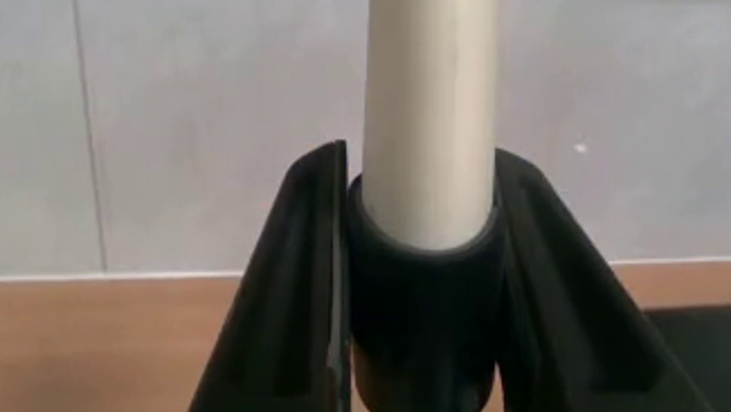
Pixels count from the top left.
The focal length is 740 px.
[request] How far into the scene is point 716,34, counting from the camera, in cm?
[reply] 67.5cm from the camera.
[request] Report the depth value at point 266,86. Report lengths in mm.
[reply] 614mm.
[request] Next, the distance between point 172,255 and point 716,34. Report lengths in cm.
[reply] Just about 55.3cm.
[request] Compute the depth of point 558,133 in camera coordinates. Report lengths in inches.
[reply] Point 558,133 sits about 28.0in away.
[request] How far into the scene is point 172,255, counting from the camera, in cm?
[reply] Close to 70.6cm.
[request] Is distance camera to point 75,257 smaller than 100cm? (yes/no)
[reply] Yes.
